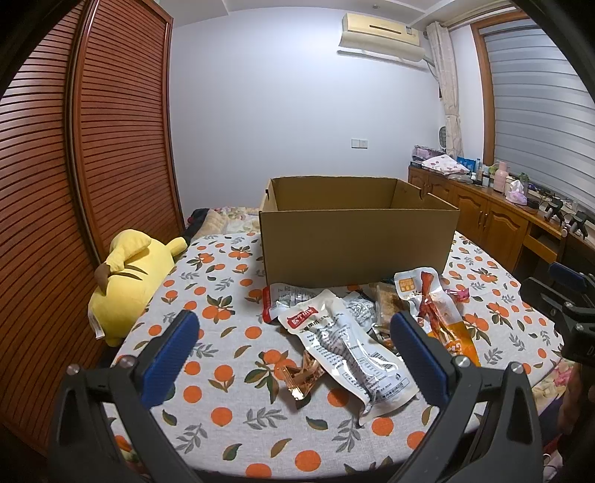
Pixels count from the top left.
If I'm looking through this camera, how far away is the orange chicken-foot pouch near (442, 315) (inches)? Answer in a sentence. The orange chicken-foot pouch near (442, 315) has a depth from the camera of 8.7 inches.
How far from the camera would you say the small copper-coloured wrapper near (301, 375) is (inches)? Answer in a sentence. The camera is separated from the small copper-coloured wrapper near (301, 375) by 7.1 inches.
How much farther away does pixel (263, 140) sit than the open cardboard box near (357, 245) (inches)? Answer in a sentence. The extra depth of pixel (263, 140) over the open cardboard box near (357, 245) is 66.8 inches.
